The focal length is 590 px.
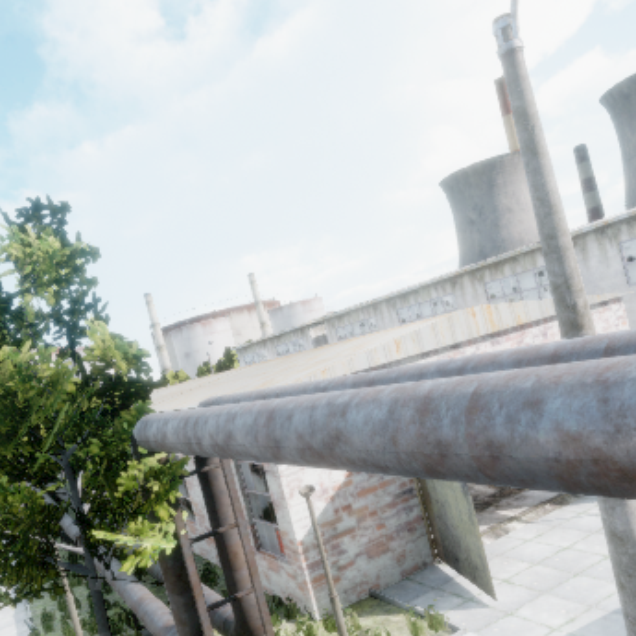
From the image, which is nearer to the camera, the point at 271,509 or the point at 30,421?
the point at 30,421

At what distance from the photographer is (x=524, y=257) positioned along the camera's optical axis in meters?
33.8

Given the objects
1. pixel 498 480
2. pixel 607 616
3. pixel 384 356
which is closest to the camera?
pixel 498 480

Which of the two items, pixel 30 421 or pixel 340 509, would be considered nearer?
pixel 30 421

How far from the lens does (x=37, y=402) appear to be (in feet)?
25.6

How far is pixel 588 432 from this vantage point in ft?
7.81

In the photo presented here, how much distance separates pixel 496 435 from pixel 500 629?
9649 millimetres

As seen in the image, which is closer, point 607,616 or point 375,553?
point 607,616

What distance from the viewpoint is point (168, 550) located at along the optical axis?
8373mm

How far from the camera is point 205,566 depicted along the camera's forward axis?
16.4 metres

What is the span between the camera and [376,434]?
3508mm

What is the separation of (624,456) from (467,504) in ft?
33.3

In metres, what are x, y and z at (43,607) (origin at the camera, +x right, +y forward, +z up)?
(-8.60, 16.65, -9.10)

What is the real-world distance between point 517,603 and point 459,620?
3.84 ft

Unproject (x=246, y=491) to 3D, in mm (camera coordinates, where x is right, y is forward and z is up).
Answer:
(-1867, 14474, -4473)

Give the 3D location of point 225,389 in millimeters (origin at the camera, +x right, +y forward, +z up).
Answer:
(-2833, 17374, -2251)

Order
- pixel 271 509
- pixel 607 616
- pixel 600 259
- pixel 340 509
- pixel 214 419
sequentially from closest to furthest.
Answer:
1. pixel 214 419
2. pixel 607 616
3. pixel 340 509
4. pixel 271 509
5. pixel 600 259

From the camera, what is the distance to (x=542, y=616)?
423 inches

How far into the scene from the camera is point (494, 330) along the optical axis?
16039 millimetres

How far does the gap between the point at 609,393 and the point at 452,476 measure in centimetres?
104

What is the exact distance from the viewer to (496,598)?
1176 cm

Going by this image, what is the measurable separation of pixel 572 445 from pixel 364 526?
11.6 metres

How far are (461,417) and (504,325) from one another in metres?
13.9
